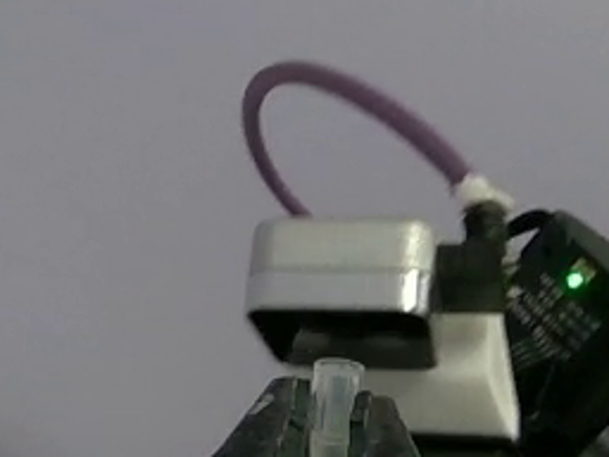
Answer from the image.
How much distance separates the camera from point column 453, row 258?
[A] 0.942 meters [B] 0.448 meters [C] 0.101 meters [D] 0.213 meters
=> [D] 0.213 meters
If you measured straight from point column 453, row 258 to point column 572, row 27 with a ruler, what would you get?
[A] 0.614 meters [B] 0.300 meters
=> [A] 0.614 meters
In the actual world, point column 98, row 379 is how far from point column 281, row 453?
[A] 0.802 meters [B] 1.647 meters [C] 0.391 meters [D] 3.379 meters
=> [A] 0.802 meters
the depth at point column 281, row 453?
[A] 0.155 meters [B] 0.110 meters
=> [B] 0.110 meters
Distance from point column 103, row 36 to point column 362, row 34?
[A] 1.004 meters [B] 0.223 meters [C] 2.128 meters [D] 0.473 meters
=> [B] 0.223 meters
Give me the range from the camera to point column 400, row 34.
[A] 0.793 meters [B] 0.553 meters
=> [A] 0.793 meters
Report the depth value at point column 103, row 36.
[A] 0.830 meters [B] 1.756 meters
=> [A] 0.830 meters
